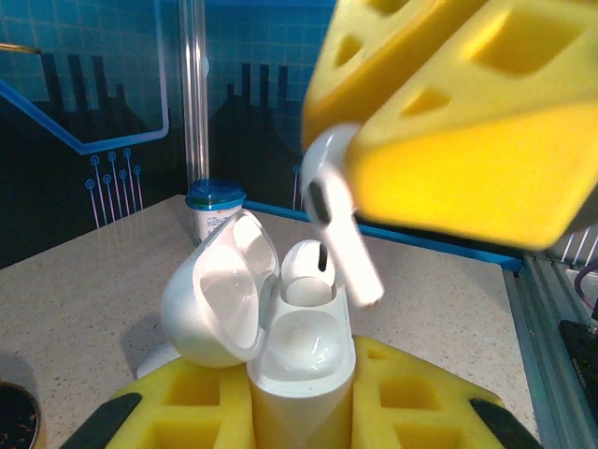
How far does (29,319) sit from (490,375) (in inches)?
21.36

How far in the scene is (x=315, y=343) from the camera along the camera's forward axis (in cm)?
6.8

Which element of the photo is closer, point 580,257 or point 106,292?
point 106,292

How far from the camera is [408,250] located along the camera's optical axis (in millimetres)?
670

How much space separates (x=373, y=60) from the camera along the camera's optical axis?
0.199ft

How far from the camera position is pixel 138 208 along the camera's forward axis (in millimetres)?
762

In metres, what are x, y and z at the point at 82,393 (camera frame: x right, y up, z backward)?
(-0.208, -0.163, -0.347)

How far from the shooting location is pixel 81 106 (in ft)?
1.971

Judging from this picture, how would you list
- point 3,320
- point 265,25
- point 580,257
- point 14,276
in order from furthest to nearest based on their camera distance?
point 265,25
point 580,257
point 14,276
point 3,320

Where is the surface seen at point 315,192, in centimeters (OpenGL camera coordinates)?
(0.3, 0.5, -6.1)

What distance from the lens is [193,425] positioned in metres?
0.056

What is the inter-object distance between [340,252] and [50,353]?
45.0 cm

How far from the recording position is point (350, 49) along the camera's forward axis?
0.216 ft

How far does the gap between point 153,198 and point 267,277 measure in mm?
781

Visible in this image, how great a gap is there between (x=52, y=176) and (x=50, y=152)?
3.9 cm

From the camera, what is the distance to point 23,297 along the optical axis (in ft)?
1.551

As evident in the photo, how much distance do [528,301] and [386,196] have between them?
61.4cm

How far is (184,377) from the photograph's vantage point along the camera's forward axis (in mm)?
68

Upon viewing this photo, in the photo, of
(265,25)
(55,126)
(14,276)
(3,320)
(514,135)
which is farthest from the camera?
(265,25)

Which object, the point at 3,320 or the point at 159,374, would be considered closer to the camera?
the point at 159,374

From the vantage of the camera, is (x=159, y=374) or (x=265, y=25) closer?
(x=159, y=374)

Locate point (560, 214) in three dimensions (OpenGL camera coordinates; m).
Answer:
(0.040, 0.001, -0.055)

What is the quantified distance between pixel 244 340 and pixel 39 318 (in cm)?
49.2
